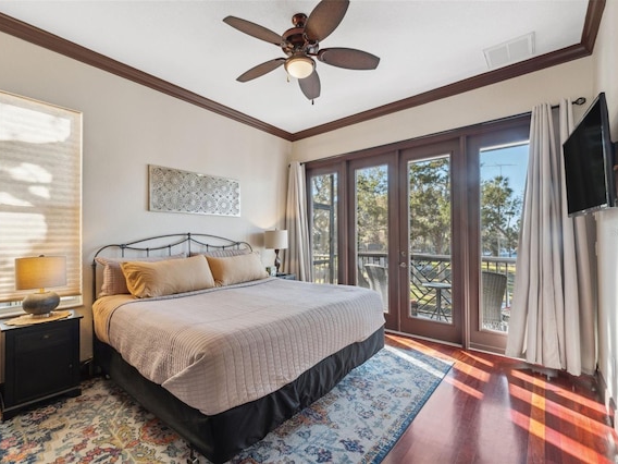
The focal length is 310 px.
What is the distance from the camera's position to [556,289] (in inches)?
109

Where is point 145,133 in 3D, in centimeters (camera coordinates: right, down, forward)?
(-176, -106, 326)

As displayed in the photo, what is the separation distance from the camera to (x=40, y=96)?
2559mm

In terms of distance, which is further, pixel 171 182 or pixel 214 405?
pixel 171 182

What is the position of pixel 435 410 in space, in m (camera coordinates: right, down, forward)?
(0.91, 1.28, 2.23)

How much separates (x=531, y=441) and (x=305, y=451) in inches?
54.0

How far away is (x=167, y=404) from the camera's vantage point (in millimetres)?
1776

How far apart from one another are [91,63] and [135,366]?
109 inches

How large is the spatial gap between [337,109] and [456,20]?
185 cm

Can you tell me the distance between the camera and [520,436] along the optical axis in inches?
76.6

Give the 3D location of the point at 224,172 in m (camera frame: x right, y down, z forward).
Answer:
(-1.13, -0.79, 4.07)

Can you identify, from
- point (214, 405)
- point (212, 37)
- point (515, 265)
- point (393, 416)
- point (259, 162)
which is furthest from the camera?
point (259, 162)

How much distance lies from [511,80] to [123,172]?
4047 millimetres

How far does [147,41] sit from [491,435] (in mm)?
3968

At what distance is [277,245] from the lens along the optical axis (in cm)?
433

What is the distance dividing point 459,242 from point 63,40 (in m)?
4.31

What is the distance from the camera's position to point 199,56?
288 cm

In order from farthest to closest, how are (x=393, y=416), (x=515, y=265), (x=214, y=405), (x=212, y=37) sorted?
(x=515, y=265) → (x=212, y=37) → (x=393, y=416) → (x=214, y=405)

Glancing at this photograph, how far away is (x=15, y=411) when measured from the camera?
2066mm

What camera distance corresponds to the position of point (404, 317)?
3.95 meters

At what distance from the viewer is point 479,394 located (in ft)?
8.02

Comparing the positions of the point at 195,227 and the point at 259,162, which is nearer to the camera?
the point at 195,227

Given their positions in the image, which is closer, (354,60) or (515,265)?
(354,60)
